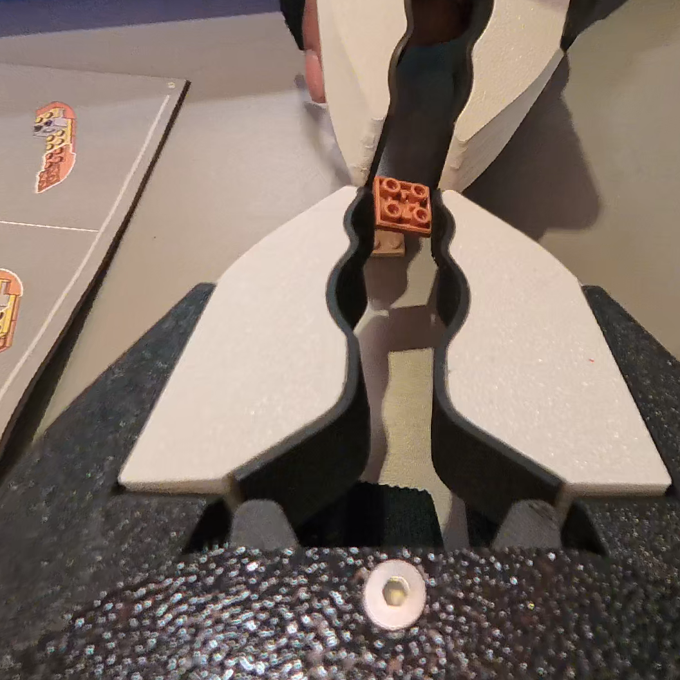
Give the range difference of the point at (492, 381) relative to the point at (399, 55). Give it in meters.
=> -0.048
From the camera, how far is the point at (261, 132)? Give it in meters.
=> 0.218
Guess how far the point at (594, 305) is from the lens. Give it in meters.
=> 0.085
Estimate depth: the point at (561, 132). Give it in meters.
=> 0.207
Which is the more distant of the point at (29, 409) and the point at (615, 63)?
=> point at (615, 63)
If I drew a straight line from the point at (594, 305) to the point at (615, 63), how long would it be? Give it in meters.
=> 0.210
